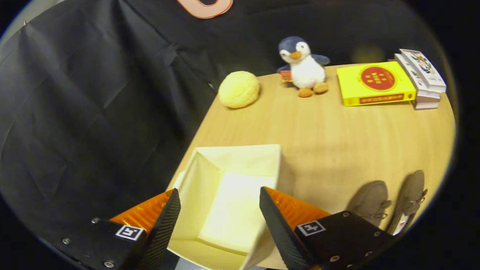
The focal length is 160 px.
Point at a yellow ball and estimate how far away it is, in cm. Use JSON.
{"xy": [239, 89], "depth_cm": 60.1}
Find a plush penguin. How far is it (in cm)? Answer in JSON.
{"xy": [304, 66], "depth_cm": 47.2}
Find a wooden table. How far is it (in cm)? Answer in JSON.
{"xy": [341, 137], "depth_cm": 35.4}
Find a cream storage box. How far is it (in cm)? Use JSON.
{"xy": [236, 172], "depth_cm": 43.4}
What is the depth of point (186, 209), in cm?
33.2
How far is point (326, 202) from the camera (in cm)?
27.2
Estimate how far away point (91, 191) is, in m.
0.57
